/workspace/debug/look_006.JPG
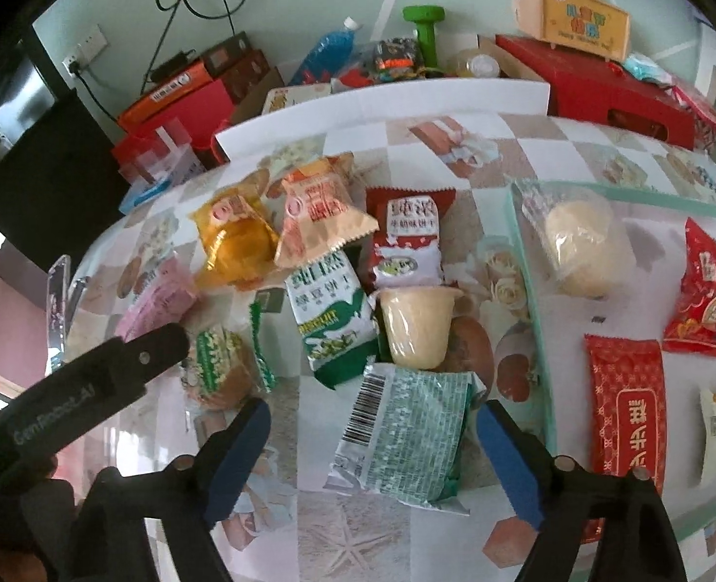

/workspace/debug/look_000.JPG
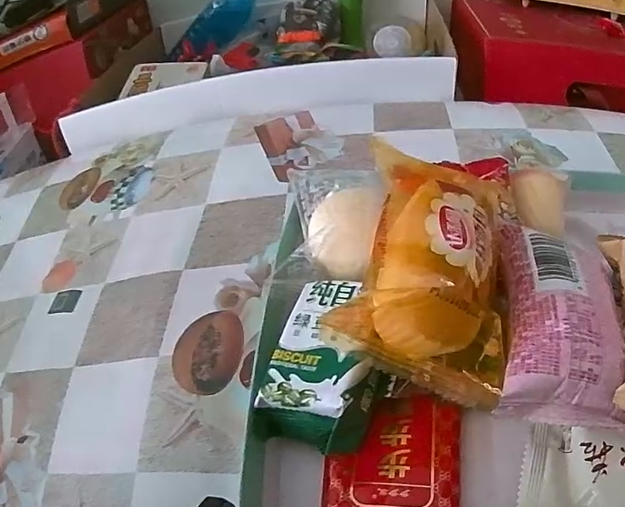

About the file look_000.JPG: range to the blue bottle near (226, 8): 23.8 inches
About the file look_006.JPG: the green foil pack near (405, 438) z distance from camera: 4.5 inches
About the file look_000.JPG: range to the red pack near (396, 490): 6.6 inches
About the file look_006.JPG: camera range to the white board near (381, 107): 11.2 inches
